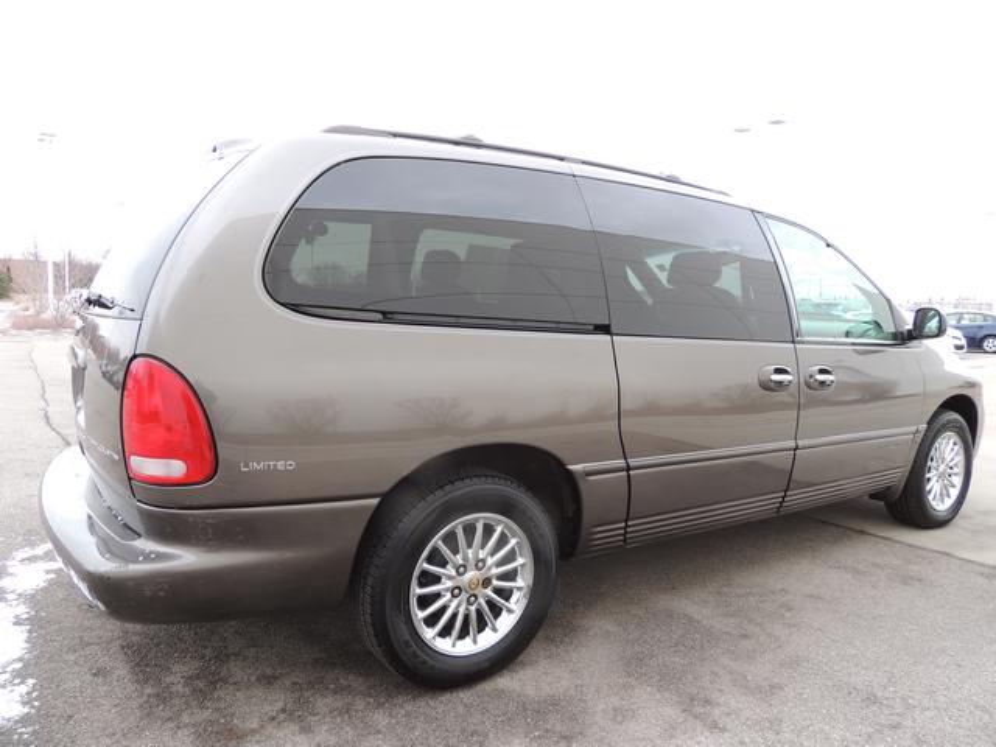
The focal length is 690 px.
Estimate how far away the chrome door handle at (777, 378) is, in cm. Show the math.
Endpoints: (759, 378), (795, 378)
Real size ≈ 14.7 cm
Size in the image = 795 - 759 = 36 px
Depth = focal length × real size / size in the image = 690 × 14.7 / 36 = 281.8 cm
